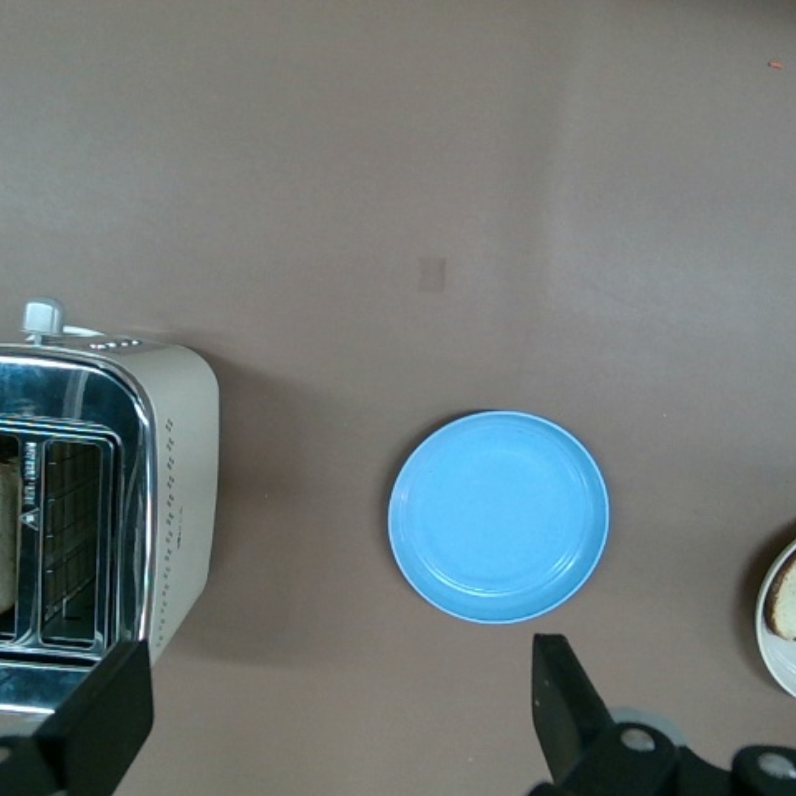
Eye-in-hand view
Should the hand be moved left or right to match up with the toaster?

left

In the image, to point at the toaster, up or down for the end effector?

up

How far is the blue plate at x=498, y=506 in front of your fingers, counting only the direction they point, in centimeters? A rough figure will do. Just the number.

42

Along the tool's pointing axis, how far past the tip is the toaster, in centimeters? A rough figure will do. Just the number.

24

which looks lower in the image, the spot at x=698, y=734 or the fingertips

the spot at x=698, y=734

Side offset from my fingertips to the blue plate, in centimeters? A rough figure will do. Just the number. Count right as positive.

11

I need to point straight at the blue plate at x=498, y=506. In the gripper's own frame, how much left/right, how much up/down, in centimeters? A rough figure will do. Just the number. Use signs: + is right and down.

[11, 7]

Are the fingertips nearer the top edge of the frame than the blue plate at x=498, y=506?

no

